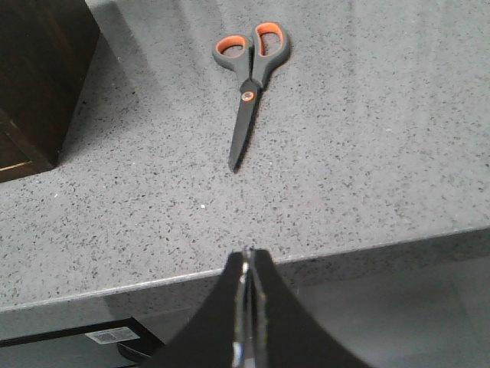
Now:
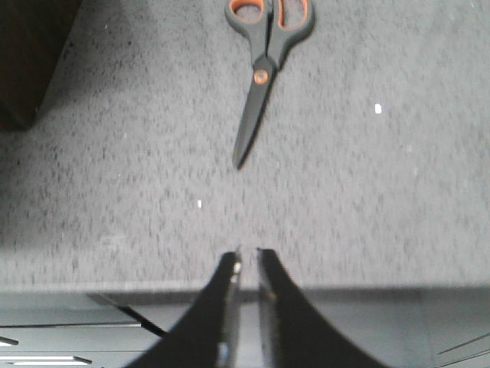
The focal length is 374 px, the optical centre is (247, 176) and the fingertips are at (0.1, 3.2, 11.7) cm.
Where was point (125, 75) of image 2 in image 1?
[131, 117]
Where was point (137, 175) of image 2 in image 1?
[146, 193]
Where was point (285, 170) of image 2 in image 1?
[277, 166]
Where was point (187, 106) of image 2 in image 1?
[186, 131]
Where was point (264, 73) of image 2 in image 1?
[250, 93]
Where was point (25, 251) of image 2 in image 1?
[50, 270]
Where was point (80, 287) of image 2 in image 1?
[100, 290]
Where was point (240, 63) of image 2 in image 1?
[230, 90]
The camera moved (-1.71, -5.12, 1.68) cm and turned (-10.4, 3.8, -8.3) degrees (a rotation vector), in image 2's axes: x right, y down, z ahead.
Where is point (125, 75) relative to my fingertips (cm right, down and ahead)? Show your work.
In image 1: (131, 117)
Lens distortion: small
With the camera's turn undone = (131, 117) rotated by (10.4, -3.8, 8.3) degrees = (112, 23)
Disparity in y = 23 - 75 = -52 px
Pixels from centre = 23 - 176 = -153 px
Depth = (focal length * move down - pixels from centre * move ahead) / disparity = (374 * (-5.12) - (-153) * 1.68) / (-52) = (-1914.88 - (-257.04)) / (-52) = -1657.84 / (-52) = 31.9 cm
Right of the camera ≈ -10.4 cm
Down from the camera ≈ -8.5 cm
From the fingertips = (right, down, depth) - fingertips = (-10.4, -8.5, 31.9) - (0.1, 3.2, 11.7) = (-10.5, -11.7, 20.2) cm
Between the fingers? no
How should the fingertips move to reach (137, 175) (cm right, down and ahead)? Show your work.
In image 1: (146, 193)
Lens distortion: small
With the camera's turn undone = (146, 193) rotated by (10.4, -3.8, 8.3) degrees = (121, 107)
Disparity in y = 107 - 175 = -68 px
Pixels from centre = 107 - 176 = -69 px
Depth = (focal length * move down - pixels from centre * move ahead) / disparity = (374 * (-5.12) - (-69) * 1.68) / (-68) = (-1914.88 - (-115.92)) / (-68) = -1798.96 / (-68) = 26.5 cm
Right of the camera = (x - centre x) * depth / focal length = (137 - 247) * 26.5 / 374 = -7.8 cm
Down from the camera = (y - centre y) * depth / focal length = (175 - 176) * 26.5 / 374 = -0.1 cm
From the fingertips = (right, down, depth) - fingertips = (-7.8, -0.1, 26.5) - (0.1, 3.2, 11.7) = (-7.9, -3.3, 14.8) cm
Between the fingers? no
